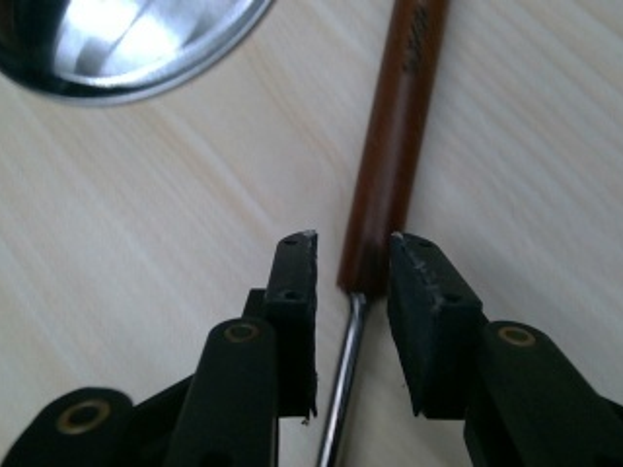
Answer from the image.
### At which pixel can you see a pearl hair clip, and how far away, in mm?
I don't see the pearl hair clip anywhere in the frame.

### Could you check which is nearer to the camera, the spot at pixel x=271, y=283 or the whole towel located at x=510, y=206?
No whole towel in view, so I can't say.

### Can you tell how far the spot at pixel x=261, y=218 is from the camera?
Maybe 149 millimeters.

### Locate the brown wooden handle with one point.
x=396, y=125

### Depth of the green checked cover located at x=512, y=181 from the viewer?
I can't tell, because I don't see any green checked cover.

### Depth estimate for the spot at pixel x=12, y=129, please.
It's 167 millimeters away.

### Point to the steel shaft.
x=341, y=380

